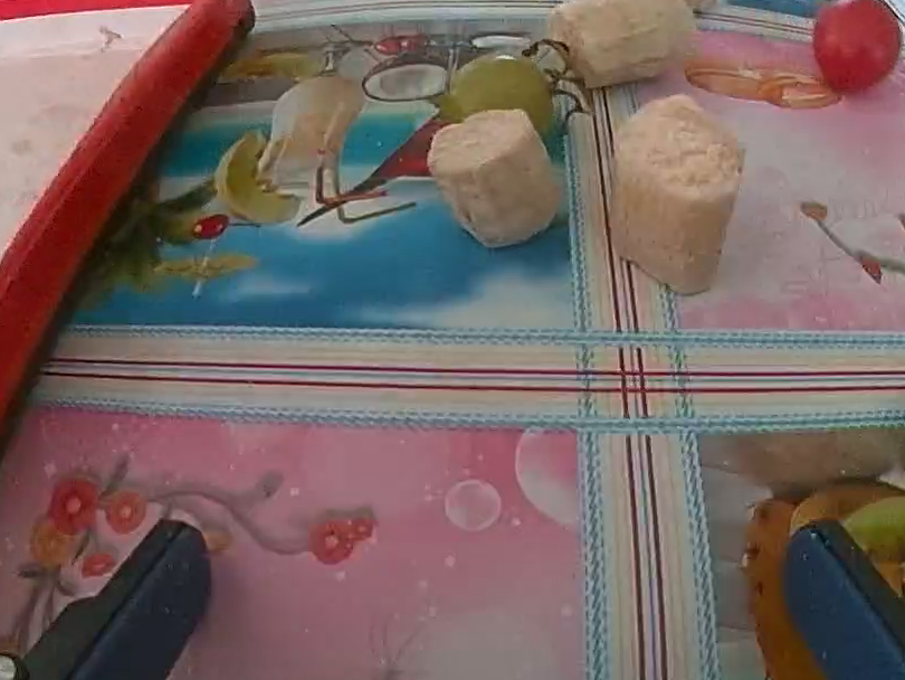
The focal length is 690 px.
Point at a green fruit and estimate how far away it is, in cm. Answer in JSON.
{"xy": [502, 81], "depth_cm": 15.7}
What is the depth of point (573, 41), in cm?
17.2
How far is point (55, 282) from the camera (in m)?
0.127
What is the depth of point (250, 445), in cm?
12.3
